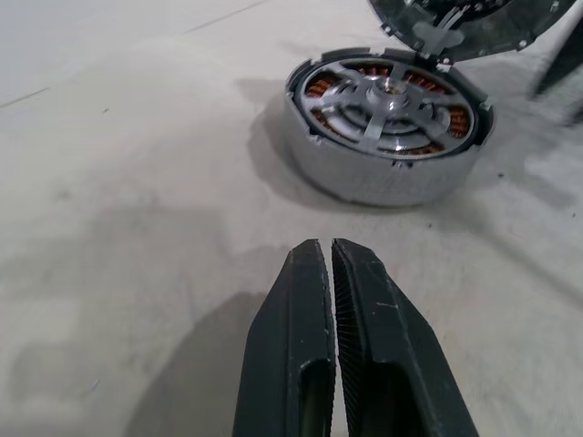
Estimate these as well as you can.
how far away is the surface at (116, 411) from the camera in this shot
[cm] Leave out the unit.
9.9
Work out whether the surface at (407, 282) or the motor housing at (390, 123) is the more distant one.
motor housing at (390, 123)
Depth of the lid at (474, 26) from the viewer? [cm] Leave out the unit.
14.6
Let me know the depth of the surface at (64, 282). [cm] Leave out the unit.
12.1
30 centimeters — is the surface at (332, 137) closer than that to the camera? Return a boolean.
true
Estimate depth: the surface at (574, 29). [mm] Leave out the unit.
126
